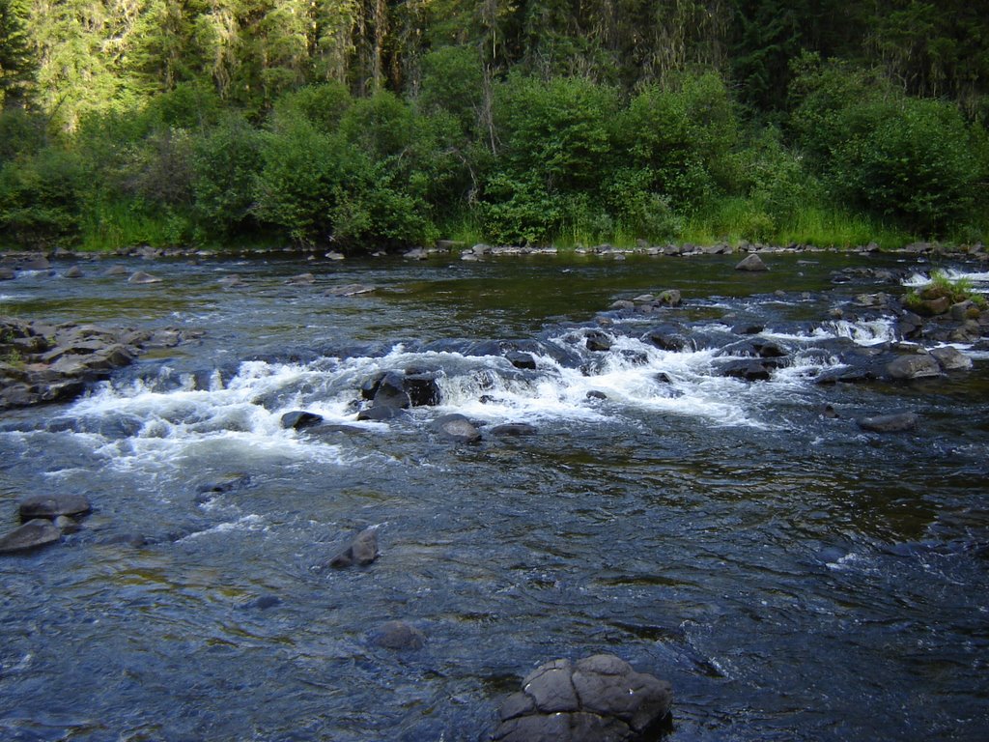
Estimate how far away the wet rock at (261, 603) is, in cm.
648.0
